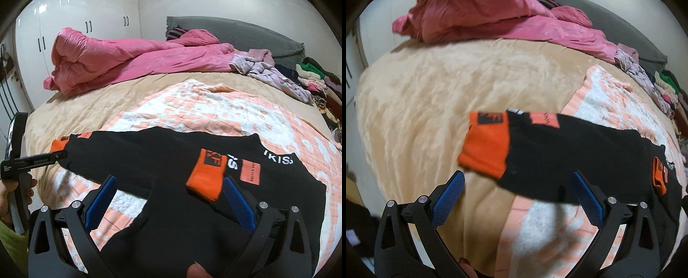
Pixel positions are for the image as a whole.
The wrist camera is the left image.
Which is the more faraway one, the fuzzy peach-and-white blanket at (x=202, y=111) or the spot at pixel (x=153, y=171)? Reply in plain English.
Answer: Checking the fuzzy peach-and-white blanket at (x=202, y=111) against the spot at pixel (x=153, y=171), the farther from the camera turns out to be the fuzzy peach-and-white blanket at (x=202, y=111).
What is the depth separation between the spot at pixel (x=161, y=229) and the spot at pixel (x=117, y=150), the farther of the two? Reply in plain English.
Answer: The difference in camera distance, the spot at pixel (x=117, y=150) minus the spot at pixel (x=161, y=229), is 106 mm.
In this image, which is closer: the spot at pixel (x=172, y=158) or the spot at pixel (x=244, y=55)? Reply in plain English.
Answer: Looking at the spot at pixel (x=172, y=158) and the spot at pixel (x=244, y=55), what sits nearer the lens is the spot at pixel (x=172, y=158).
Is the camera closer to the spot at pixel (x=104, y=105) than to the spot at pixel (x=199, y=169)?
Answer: no
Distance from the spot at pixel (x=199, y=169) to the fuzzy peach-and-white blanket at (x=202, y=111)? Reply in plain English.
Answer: The fuzzy peach-and-white blanket at (x=202, y=111) and the spot at pixel (x=199, y=169) sit about 205 mm from each other.
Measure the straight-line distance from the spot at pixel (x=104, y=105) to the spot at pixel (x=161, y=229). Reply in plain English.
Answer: In the real scene, the spot at pixel (x=104, y=105) and the spot at pixel (x=161, y=229) are separated by 442 mm, point to point.
